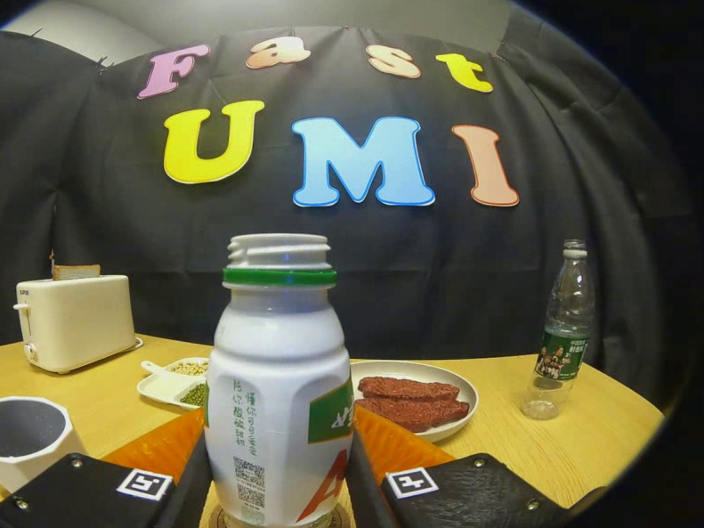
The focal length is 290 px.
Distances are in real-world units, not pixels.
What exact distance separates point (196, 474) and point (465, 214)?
75.3cm

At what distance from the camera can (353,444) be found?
0.320ft

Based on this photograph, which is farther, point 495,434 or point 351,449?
point 495,434

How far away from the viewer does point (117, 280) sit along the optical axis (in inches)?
15.74

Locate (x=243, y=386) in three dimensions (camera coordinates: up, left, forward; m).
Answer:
(-0.043, 0.032, 0.077)

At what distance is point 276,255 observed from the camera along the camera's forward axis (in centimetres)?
9.0

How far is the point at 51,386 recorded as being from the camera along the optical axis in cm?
20.0

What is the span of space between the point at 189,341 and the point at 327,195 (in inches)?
21.91

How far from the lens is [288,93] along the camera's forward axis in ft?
2.301

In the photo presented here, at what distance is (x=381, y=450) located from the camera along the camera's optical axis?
0.295 feet

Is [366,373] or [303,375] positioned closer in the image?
[303,375]

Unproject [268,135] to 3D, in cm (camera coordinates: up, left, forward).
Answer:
(39.9, 19.9, 68.9)

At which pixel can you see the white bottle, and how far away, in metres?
[278,396], 0.076 metres

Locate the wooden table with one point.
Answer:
[560, 450]

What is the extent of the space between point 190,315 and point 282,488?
0.700 meters

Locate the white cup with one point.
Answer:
(12, 441)

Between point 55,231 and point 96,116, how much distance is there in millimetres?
567

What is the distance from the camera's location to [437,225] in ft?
2.266

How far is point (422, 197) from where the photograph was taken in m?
0.692

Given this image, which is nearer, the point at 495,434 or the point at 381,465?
the point at 381,465
